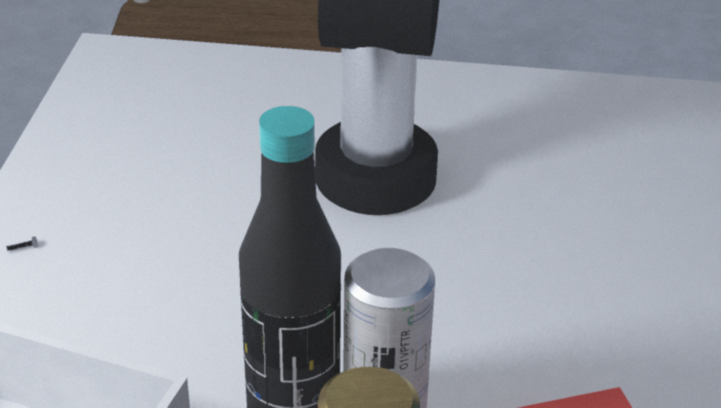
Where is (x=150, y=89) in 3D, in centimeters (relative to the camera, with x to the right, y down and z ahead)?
(-18.9, -10.2, 114.5)

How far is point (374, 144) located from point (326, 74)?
8.09 inches

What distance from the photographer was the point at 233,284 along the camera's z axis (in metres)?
0.94

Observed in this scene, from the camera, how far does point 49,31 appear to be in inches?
110.03

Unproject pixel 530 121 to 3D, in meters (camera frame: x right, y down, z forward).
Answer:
(0.148, -0.072, 1.114)

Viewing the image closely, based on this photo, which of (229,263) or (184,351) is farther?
(229,263)

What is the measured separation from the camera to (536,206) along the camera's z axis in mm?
1017

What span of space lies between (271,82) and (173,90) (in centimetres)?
8.8

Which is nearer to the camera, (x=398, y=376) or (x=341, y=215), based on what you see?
(x=398, y=376)

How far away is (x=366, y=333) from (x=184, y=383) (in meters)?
0.12

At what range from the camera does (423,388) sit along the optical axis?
0.78m

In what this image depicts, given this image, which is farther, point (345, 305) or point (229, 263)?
point (229, 263)

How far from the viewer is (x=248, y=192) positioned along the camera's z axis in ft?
3.36

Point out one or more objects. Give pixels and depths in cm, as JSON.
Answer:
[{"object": "bolt", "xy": [24, 244], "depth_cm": 96.1}]

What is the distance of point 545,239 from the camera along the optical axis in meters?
0.98

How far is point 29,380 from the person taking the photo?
81.2 cm

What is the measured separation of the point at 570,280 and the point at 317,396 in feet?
0.83

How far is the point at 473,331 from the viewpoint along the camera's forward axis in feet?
2.95
